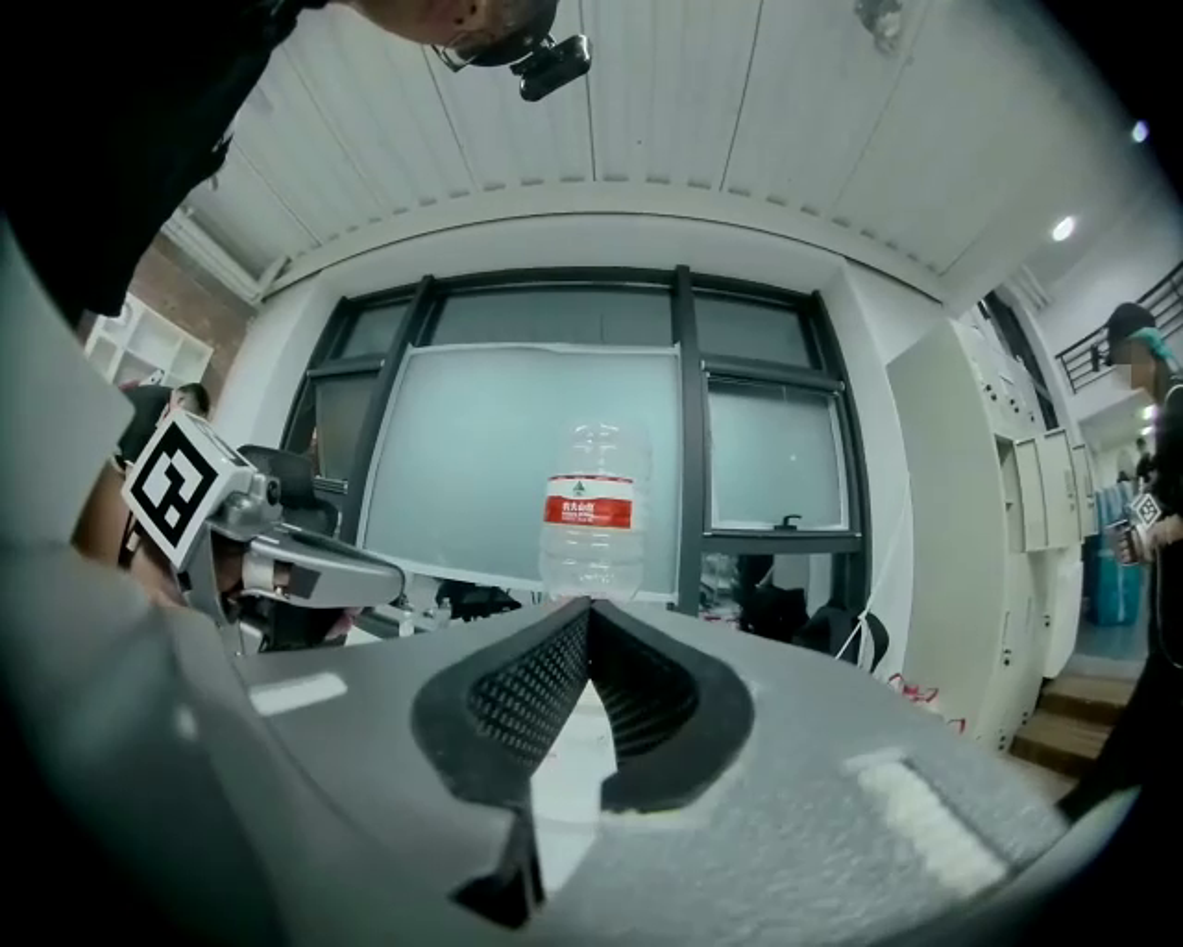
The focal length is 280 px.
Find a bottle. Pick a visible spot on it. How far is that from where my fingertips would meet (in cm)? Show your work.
Where the fingertips would meet: at (575, 600), depth ≈ 10.7 cm
Bottle: at (597, 491), depth ≈ 53.2 cm
Ahead = object depth − fingertip depth = 53.2 − 10.7 = 42.5 cm
Right of the fingertips ≈ 1.6 cm
Down from the fingertips ≈ -0.9 cm
Distance = √(ahead² + right² + down²) = √(42.5² + 1.6² + (-0.9)²) = 42.5 cm
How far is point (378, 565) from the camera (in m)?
0.153
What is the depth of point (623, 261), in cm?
140.6
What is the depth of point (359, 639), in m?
0.955
